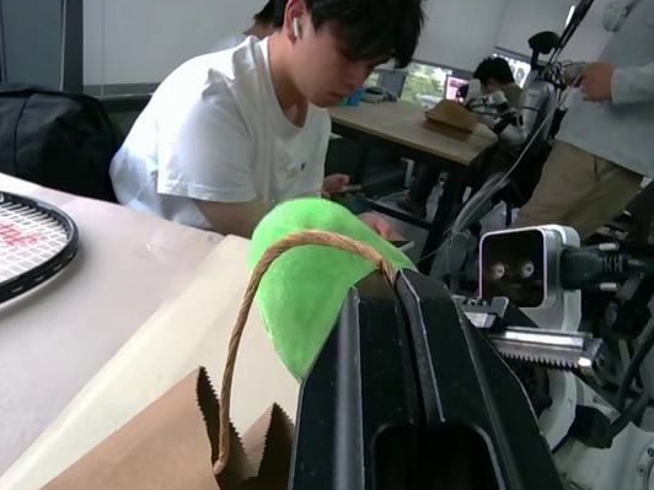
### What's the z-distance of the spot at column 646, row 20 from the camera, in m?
1.197 m

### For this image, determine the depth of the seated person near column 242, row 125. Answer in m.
0.805 m

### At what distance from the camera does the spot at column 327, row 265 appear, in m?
0.126 m

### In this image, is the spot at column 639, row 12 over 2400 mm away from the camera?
no

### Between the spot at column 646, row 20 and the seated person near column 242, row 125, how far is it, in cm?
109.4 cm

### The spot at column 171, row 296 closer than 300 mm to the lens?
no

